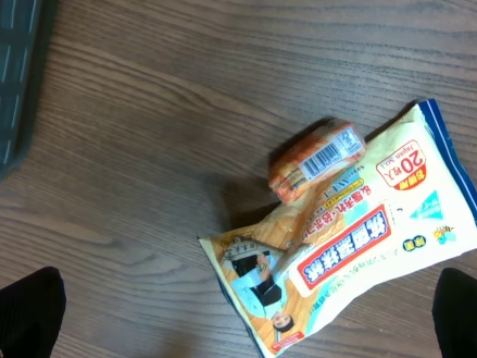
| fingertips to the packet at (387, 217) (cm) | 22.0 |
